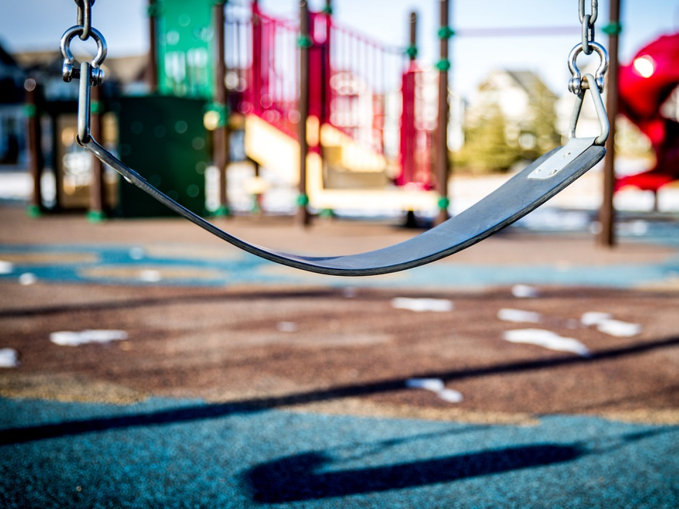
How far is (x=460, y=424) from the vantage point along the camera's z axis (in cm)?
258

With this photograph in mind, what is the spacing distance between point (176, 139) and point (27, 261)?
3.48m

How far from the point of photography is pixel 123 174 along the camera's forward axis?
161 centimetres

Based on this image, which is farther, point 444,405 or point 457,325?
point 457,325

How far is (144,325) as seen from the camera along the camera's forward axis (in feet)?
13.4

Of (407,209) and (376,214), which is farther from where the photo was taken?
(376,214)

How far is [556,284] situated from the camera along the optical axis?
5381mm

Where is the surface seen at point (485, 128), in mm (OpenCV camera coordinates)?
(6058, -5199, 28981)

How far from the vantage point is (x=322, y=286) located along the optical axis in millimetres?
5328

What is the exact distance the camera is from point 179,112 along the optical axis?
30.6 feet

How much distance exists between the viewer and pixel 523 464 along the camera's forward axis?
222cm

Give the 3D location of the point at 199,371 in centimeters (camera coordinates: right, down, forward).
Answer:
(-62, 52, 319)

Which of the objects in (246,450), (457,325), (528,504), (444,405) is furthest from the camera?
(457,325)

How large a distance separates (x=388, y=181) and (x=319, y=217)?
1525mm

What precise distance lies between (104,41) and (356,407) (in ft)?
5.36

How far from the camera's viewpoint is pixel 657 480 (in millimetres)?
2100

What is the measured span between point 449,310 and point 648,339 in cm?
124

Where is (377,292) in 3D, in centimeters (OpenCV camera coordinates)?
(28, 27, 512)

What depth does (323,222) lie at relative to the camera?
983cm

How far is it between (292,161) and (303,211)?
100cm

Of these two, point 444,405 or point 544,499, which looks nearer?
point 544,499

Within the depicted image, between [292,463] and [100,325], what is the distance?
2.17m

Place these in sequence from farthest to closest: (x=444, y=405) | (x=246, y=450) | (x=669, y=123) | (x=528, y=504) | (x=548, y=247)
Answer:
(x=669, y=123) → (x=548, y=247) → (x=444, y=405) → (x=246, y=450) → (x=528, y=504)
